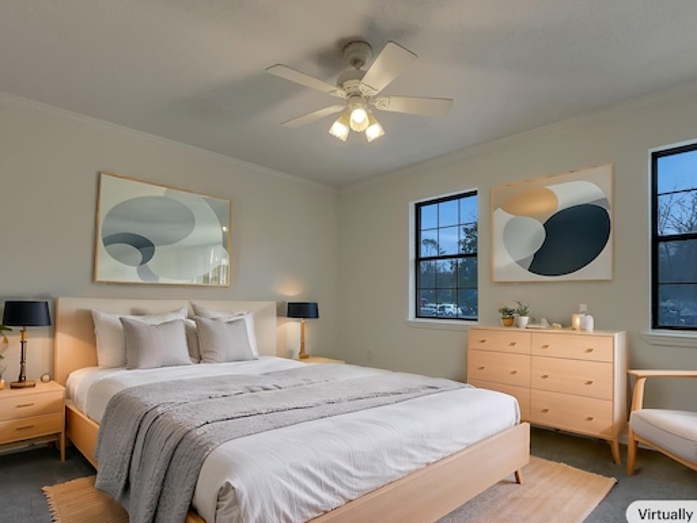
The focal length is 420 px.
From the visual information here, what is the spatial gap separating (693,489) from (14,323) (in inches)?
179

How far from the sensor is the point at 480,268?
426 centimetres

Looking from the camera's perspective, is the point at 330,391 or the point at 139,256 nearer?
the point at 330,391

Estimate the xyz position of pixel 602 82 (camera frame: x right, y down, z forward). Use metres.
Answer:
(1.79, -1.25, 3.01)

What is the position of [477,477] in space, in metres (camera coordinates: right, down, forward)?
(0.70, 1.17, 2.21)

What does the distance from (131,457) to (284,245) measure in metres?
3.28

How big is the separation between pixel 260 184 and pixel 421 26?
2.88m

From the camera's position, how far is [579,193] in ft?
11.9

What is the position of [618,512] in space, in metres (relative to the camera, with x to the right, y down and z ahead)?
(1.50, 1.40, 2.26)

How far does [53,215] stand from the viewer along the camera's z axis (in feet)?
11.3

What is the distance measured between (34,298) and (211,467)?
274cm

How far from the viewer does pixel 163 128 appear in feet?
12.6

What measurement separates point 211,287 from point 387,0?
3136 millimetres

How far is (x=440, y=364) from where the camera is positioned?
14.6ft

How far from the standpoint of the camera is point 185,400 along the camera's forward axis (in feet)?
7.09

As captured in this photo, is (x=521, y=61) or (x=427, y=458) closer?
(x=427, y=458)

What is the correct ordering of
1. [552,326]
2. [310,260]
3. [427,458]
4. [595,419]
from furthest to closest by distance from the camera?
[310,260]
[552,326]
[595,419]
[427,458]

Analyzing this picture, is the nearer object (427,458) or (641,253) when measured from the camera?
(427,458)

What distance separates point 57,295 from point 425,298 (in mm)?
3574

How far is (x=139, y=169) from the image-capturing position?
3943mm

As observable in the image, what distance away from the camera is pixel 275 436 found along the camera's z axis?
5.53 feet

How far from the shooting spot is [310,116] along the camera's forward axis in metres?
2.80

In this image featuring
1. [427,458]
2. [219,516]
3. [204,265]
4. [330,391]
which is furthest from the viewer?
[204,265]
